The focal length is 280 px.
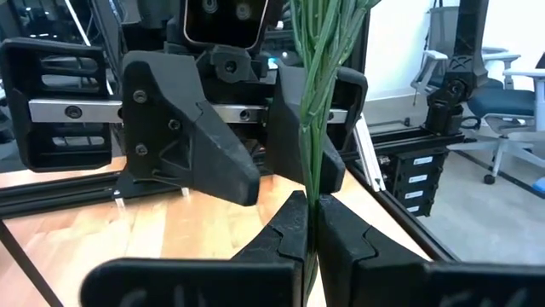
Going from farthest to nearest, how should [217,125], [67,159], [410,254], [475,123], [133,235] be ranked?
[475,123], [133,235], [67,159], [217,125], [410,254]

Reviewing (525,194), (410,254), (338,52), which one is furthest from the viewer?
(525,194)

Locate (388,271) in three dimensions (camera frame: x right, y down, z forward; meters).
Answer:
(0.018, 0.018, 0.043)

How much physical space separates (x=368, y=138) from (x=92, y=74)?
0.437 meters

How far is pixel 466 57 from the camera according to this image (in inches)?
21.48

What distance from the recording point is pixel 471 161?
7.059 ft

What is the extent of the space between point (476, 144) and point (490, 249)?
104.6 cm

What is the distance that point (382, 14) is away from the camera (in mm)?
2929

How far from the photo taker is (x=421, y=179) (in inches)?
24.01

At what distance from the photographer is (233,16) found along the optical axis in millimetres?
155

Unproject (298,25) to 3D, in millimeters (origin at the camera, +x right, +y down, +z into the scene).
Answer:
(8, -46, 97)

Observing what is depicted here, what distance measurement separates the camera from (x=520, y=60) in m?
2.128

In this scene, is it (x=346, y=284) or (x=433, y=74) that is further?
(x=433, y=74)

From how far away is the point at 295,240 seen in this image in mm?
67

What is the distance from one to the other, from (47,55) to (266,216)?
1.136 feet

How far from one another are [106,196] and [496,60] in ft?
9.066

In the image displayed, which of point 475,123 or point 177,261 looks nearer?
point 177,261

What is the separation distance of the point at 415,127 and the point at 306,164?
0.624 meters

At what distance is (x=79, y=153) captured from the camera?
139mm

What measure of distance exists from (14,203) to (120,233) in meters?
0.211

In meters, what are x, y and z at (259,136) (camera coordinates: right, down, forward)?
(-0.010, -0.013, 0.175)

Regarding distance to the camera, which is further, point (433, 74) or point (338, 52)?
point (433, 74)

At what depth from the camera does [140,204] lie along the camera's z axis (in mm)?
465
